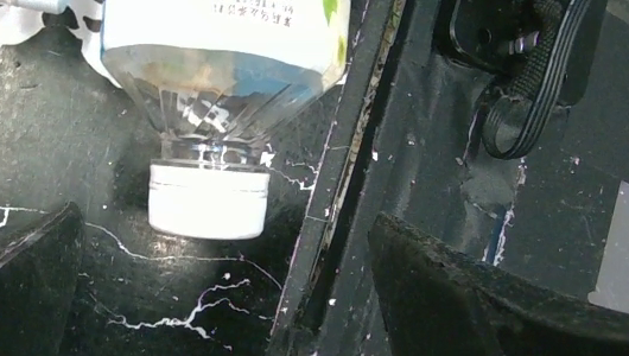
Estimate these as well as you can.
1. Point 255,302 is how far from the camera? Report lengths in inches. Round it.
7 inches
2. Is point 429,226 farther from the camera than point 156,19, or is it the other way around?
point 429,226
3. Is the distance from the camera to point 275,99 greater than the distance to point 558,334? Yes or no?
yes
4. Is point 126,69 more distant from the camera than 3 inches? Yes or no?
yes
